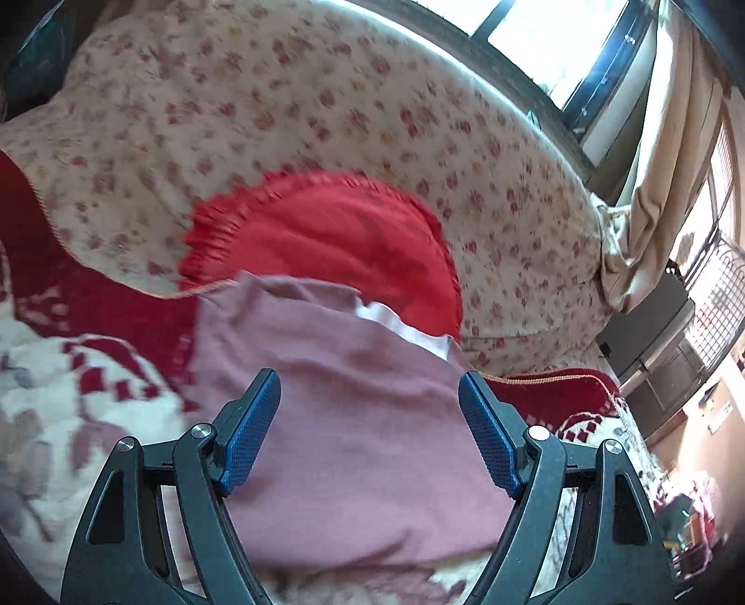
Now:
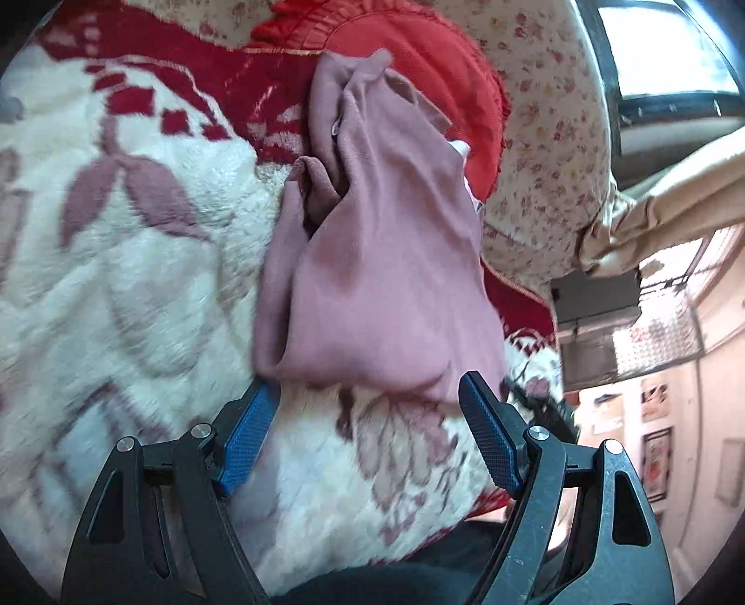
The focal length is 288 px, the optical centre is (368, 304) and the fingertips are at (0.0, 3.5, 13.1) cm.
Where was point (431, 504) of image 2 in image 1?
out of view
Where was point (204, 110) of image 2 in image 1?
[140, 374]
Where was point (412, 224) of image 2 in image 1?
[339, 413]
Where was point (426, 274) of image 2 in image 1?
[371, 453]
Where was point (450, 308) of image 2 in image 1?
[420, 469]
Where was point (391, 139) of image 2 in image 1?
[285, 351]
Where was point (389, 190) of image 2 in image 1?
[298, 396]
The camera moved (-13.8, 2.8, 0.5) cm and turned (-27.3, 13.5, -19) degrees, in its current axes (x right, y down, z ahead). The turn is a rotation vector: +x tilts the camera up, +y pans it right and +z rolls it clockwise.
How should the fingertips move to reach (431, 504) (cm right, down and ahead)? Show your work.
Same point in image 1: out of view, so can't triangulate
Estimated depth ≈ 22.8 cm
Right of the camera ≈ 6.2 cm
Down from the camera ≈ 19.7 cm
Offset = (right, down, depth) - fingertips = (6.2, 19.7, 22.8) - (0.0, 3.5, 13.1) = (6.2, 16.2, 9.7) cm
If I closed now, would that point be between the fingertips? no
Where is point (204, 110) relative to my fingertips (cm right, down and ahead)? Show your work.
Same point in image 1: (140, 374)
Lens distortion: too large to triangulate
Estimated depth ≈ 12.6 cm
Right of the camera ≈ -10.2 cm
Down from the camera ≈ -12.0 cm
Offset = (right, down, depth) - fingertips = (-10.2, -12.0, 12.6) - (0.0, 3.5, 13.1) = (-10.2, -15.5, -0.5) cm
If I closed now, would that point be between the fingertips? no
